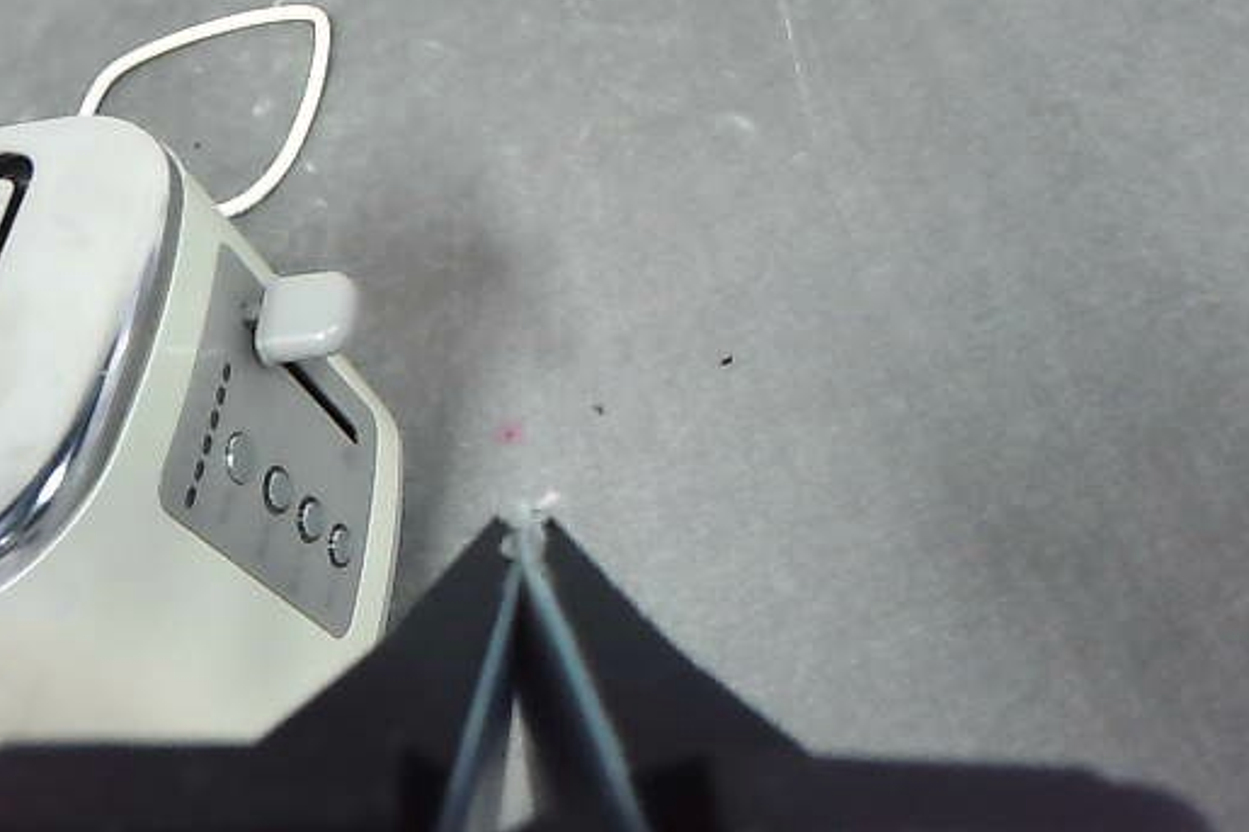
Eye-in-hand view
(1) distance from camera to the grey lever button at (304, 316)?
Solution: 31.4 cm
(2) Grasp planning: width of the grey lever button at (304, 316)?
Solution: 2.9 cm
